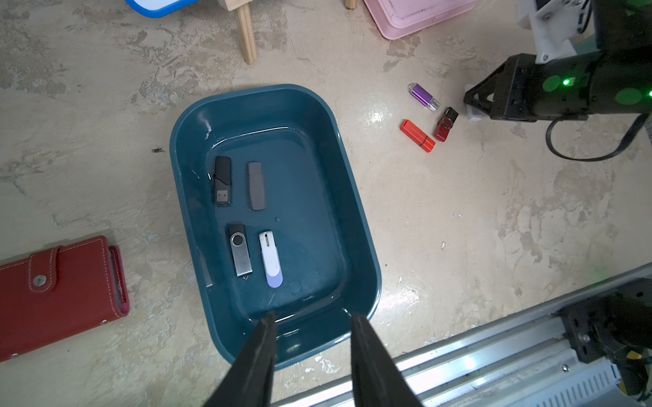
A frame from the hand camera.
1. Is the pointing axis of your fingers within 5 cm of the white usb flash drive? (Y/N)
N
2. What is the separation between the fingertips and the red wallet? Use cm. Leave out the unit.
26.4
